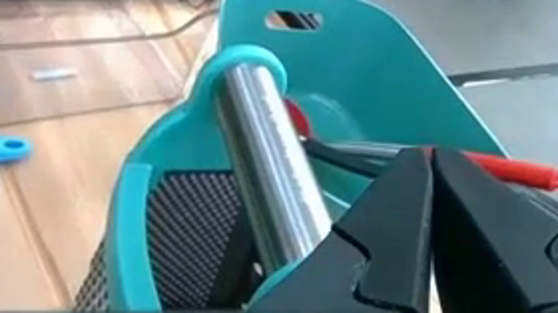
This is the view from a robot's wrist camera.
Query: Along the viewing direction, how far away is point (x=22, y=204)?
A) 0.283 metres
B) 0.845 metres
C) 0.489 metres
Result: C) 0.489 metres
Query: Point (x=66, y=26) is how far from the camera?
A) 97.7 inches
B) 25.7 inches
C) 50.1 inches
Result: B) 25.7 inches
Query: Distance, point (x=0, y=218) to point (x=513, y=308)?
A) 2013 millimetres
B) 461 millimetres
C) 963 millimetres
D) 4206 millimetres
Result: B) 461 millimetres
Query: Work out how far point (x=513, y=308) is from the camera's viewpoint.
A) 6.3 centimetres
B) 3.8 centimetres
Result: A) 6.3 centimetres
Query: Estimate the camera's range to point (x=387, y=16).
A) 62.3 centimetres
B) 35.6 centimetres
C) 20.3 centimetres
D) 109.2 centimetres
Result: A) 62.3 centimetres
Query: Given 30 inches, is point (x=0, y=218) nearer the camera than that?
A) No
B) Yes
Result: B) Yes
